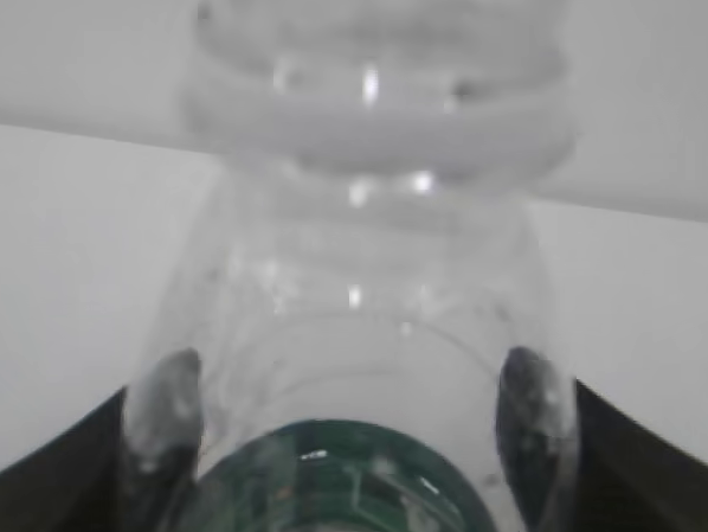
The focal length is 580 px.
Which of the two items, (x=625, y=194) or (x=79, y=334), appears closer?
(x=79, y=334)

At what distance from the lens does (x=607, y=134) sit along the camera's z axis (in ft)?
1.156

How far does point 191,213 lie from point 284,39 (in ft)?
0.410

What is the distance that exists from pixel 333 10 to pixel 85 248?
192 mm

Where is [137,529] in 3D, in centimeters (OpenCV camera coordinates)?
(-3.2, 3.8, 8.7)

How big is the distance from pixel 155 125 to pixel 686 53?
0.331 m

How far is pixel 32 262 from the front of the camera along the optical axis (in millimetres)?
277

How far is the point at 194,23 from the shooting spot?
0.355 m

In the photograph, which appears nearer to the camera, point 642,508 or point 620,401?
point 642,508

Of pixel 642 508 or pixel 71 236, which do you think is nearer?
pixel 642 508

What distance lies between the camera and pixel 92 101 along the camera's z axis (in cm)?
39.9

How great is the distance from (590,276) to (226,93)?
0.249 meters

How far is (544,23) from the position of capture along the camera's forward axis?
0.322 m

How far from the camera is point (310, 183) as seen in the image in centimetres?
36.0

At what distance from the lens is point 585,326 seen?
0.263 meters

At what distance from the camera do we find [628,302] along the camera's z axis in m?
0.280

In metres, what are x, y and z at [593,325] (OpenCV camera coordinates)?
(0.108, 0.027, 0.264)

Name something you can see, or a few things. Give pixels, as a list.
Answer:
- bottle (361, 277)
- green label (349, 491)
